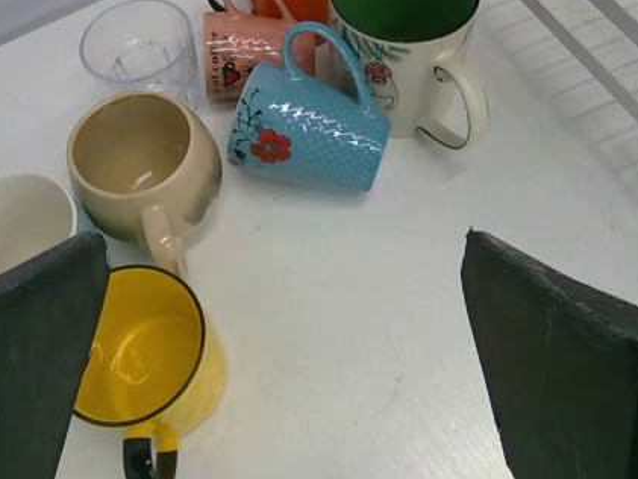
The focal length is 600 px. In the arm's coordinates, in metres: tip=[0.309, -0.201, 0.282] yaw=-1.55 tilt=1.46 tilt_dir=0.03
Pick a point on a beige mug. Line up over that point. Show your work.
Beige mug: pixel (144, 161)
Going straight down, the gripper lands at: (316, 433)
Gap right in the picture ≈ -0.121 m
Gap up in the picture ≈ 0.177 m
Picture right, in the arm's axes = (cos(yaw), sin(yaw)) = (cos(-1.55), sin(-1.55)) = (0.021, -1.000)
Picture up, in the arm's axes = (-sin(yaw), cos(yaw)) = (1.000, 0.021)
Move = gap right × picture right + gap up × picture up = -0.121 × (0.021, -1.000) + 0.177 × (1.000, 0.021) = (0.174, 0.125) m
Target = tip + move = (0.309, -0.201) + (0.174, 0.125) = (0.483, -0.076) m
Length of the move = √(0.174² + 0.125²) = 0.214 m
Lined up before the move (within 0.02 m)? 0.214 ≥ 0.02, so no
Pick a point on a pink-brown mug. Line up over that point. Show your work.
Pink-brown mug: pixel (243, 40)
Going straight down, the gripper lands at: (316, 433)
Gap right in the picture ≈ -0.050 m
Gap up in the picture ≈ 0.269 m
Picture right, in the arm's axes = (cos(yaw), sin(yaw)) = (cos(-1.55), sin(-1.55)) = (0.021, -1.000)
Picture up, in the arm's axes = (-sin(yaw), cos(yaw)) = (1.000, 0.021)
Move = gap right × picture right + gap up × picture up = -0.050 × (0.021, -1.000) + 0.269 × (1.000, 0.021) = (0.268, 0.056) m
Target = tip + move = (0.309, -0.201) + (0.268, 0.056) = (0.577, -0.145) m
Length of the move = √(0.268² + 0.056²) = 0.274 m
Lined up before the move (within 0.02 m)? 0.274 ≥ 0.02, so no
